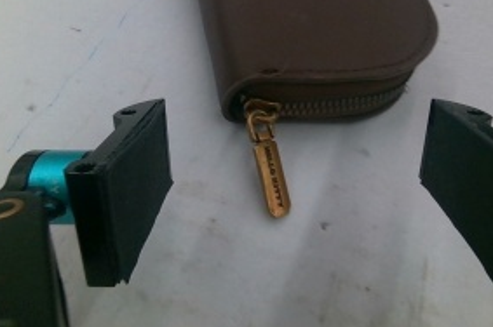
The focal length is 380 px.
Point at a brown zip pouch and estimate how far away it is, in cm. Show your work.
Pixel: (317, 16)
Edges: (215, 67), (435, 18)
Span in pixels = √((435 - 215)² + (67 - 18)²) = 225 px
True span ≈ 8.3 cm
Depth = focal length · true span / span in pixels = 380 · 8.3 / 225 = 14.0 cm
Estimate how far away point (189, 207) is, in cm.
11.8
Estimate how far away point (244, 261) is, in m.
0.112
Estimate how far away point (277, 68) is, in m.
0.118
